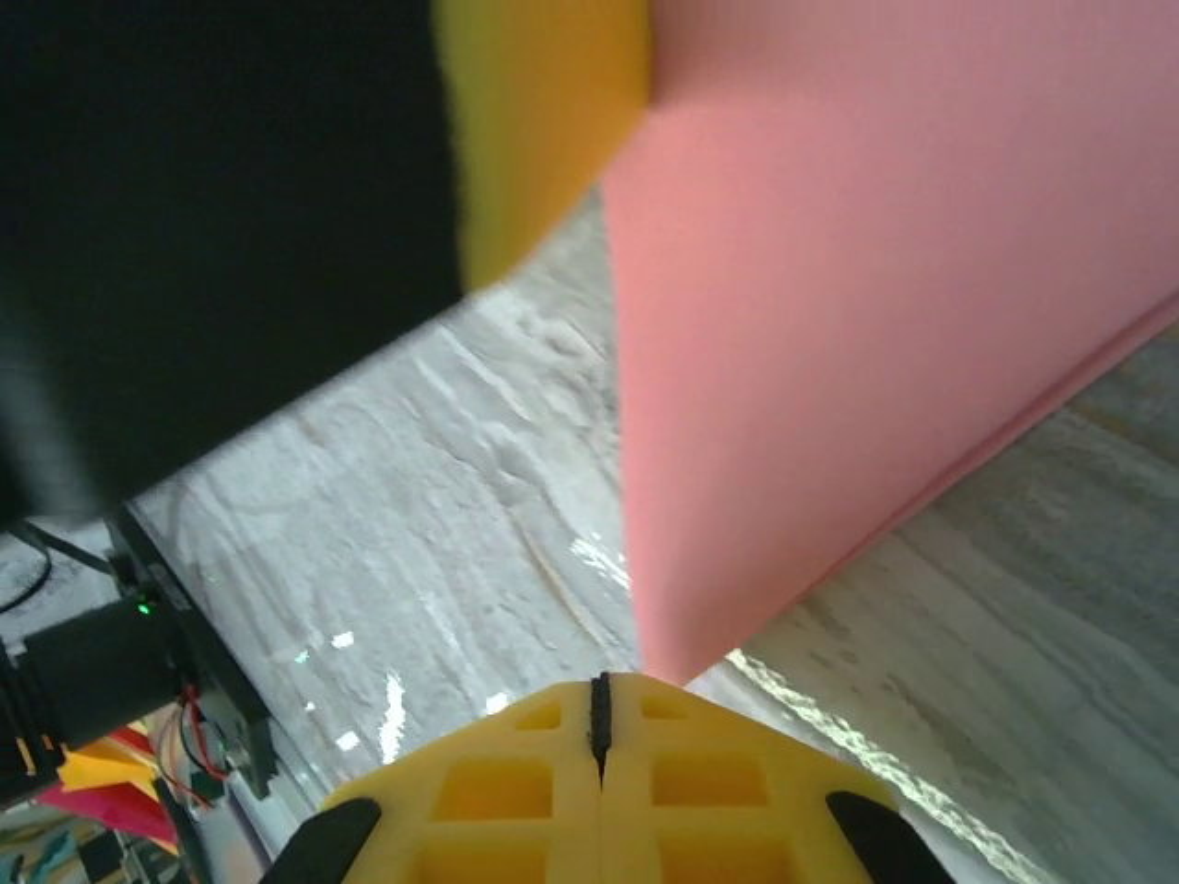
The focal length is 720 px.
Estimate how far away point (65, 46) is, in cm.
3.9
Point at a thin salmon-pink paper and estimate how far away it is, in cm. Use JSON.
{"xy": [894, 216], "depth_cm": 6.6}
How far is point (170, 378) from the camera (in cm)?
4.9
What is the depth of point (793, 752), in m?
0.070
